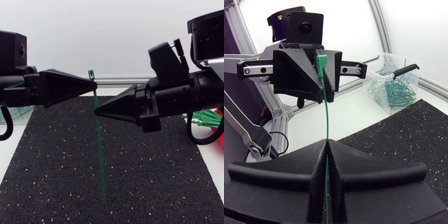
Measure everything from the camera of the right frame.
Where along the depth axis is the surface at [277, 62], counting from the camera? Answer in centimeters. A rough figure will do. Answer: I'd estimate 13 centimeters.
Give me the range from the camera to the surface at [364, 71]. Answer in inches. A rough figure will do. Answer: Its depth is about 7 inches.
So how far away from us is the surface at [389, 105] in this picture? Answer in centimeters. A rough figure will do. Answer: Roughly 50 centimeters from the viewpoint.
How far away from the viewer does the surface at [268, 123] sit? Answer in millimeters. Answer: About 774 millimeters from the camera.
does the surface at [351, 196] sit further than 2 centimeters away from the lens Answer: Yep.
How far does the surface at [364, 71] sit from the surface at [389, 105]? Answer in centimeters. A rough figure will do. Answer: Estimated: 35 centimeters.
